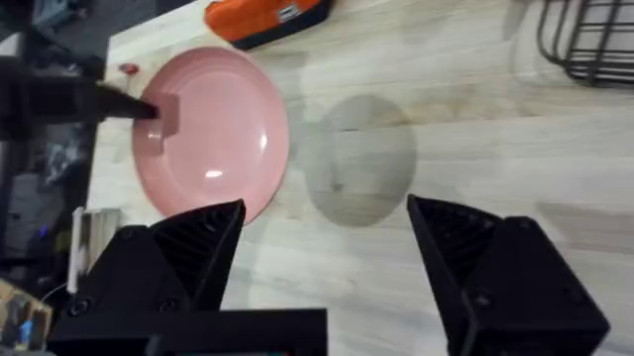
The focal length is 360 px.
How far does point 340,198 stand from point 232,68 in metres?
0.26

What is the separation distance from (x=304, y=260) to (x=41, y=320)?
1.26 meters

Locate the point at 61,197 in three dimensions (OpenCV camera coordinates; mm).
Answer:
(-2185, 207, 3043)

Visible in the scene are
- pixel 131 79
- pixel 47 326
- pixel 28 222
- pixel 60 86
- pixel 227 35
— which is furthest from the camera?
pixel 28 222

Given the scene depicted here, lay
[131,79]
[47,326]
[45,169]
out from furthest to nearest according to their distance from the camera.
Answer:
[45,169]
[47,326]
[131,79]

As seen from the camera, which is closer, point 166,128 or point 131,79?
point 166,128

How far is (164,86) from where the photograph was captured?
0.35 m

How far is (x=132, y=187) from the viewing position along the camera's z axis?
0.85 metres

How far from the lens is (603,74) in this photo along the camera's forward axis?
1.183ft

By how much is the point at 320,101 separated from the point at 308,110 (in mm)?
25

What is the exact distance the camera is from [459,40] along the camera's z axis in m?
0.45

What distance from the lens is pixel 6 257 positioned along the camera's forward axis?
3696 mm

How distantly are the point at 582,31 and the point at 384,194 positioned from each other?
27.8 cm

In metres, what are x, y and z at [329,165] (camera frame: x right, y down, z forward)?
(0.012, -0.011, 0.537)

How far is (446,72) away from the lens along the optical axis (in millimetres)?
455

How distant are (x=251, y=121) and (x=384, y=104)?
0.23 meters

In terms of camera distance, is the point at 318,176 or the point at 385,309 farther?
the point at 318,176

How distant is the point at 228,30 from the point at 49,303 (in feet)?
4.17

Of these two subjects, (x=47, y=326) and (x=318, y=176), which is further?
(x=47, y=326)

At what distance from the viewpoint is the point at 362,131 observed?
51.3 centimetres

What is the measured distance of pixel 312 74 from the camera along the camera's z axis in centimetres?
57.9

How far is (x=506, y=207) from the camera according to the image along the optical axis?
0.40m

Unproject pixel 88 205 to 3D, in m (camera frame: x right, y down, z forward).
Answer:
(-0.621, 0.087, 0.965)
